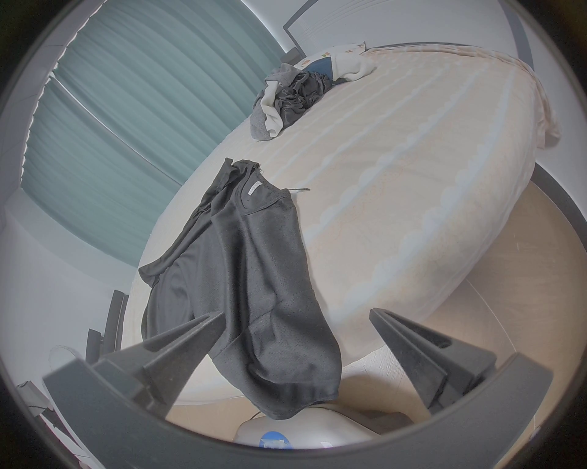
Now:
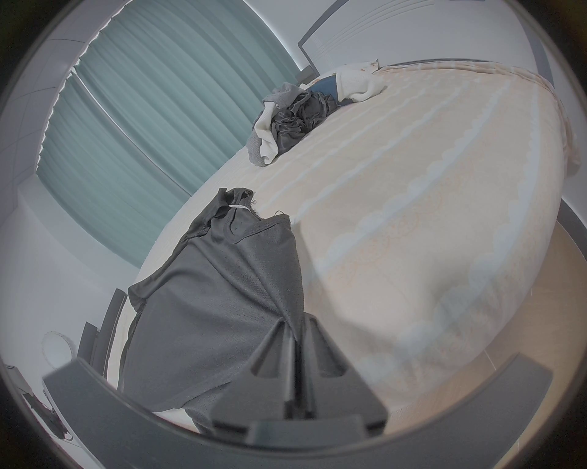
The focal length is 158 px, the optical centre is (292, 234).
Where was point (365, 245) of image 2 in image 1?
[382, 173]
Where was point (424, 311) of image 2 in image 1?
[432, 202]
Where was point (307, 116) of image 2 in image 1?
[306, 93]
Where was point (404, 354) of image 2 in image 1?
[428, 230]
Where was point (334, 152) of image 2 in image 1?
[340, 121]
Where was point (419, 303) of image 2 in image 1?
[427, 198]
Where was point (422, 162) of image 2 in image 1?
[413, 123]
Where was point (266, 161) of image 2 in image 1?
[272, 135]
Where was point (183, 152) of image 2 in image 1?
[171, 142]
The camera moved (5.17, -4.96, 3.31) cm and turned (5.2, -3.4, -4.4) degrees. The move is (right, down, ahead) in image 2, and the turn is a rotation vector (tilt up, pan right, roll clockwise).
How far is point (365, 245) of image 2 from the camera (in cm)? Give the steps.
Match in image 1: (382, 173)
Lens distortion: too large to triangulate
Depth ~ 10.9 cm
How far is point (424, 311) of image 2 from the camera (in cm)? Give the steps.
Match in image 1: (432, 202)
Lens distortion: too large to triangulate
Depth ~ 6.5 cm
